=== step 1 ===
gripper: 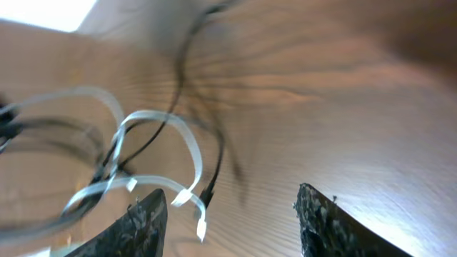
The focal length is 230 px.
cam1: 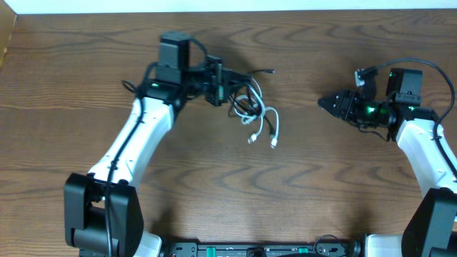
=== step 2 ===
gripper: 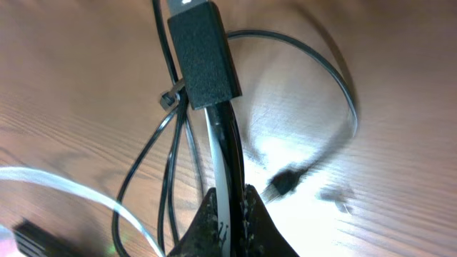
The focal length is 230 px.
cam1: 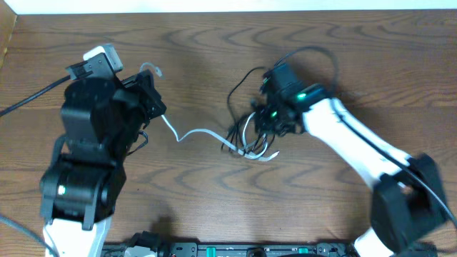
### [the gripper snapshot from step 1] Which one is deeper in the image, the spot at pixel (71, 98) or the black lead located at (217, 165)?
the spot at pixel (71, 98)

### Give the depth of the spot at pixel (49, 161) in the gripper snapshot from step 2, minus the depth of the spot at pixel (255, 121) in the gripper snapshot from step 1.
4.0 in

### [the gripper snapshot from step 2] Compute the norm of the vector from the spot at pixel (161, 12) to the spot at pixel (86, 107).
about 6.2 in

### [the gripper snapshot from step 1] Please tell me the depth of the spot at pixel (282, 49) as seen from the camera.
about 8.8 in

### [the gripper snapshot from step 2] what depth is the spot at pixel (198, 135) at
about 8.7 in

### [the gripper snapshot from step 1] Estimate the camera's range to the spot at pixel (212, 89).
about 11.8 in

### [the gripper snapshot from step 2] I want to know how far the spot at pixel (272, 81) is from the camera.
about 7.0 in

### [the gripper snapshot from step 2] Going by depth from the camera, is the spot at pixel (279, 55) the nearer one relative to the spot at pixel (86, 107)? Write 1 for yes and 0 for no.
1

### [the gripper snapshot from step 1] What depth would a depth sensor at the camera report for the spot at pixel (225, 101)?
about 11.1 in

